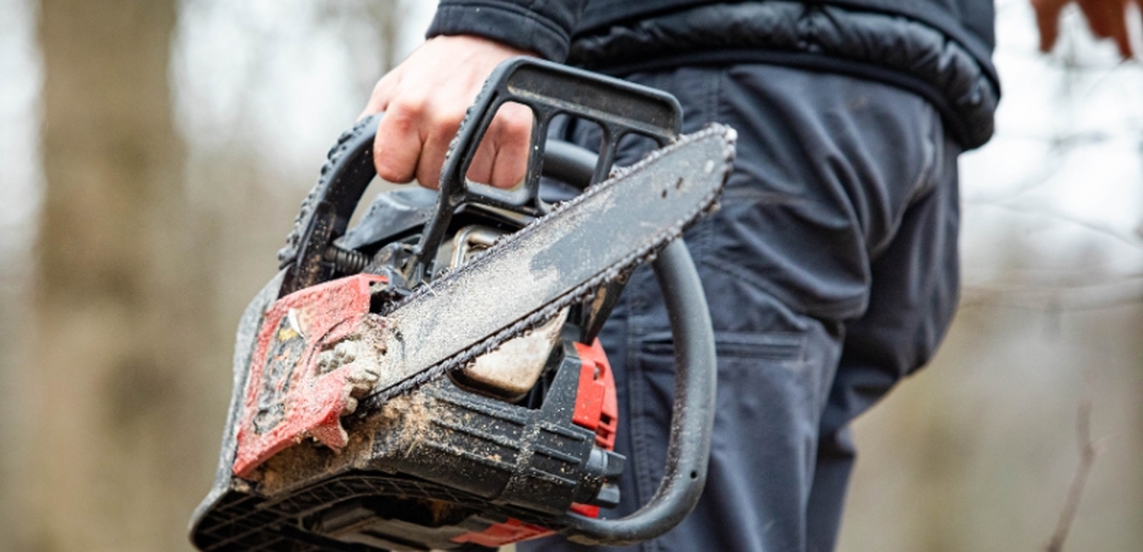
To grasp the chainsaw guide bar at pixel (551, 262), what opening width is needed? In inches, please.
1.9 in
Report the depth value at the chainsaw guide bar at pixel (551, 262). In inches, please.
34.4 in
